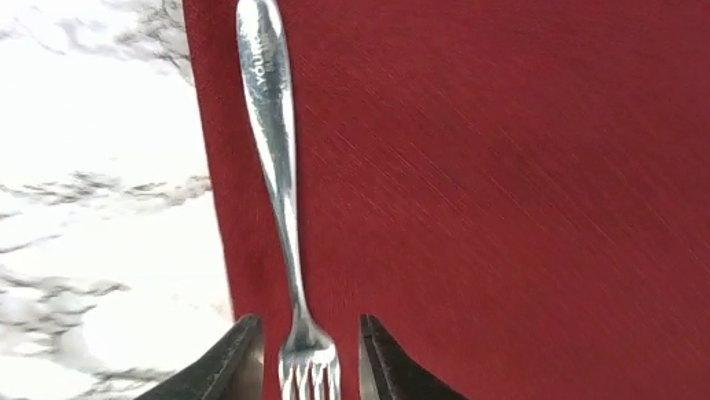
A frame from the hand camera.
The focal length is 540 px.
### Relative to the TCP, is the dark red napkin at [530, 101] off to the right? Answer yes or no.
Yes.

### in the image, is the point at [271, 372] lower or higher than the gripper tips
Lower.

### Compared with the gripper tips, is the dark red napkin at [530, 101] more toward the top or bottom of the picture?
Top.

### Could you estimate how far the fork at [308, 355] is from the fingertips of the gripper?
95 mm.

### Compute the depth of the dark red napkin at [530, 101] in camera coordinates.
189 mm.

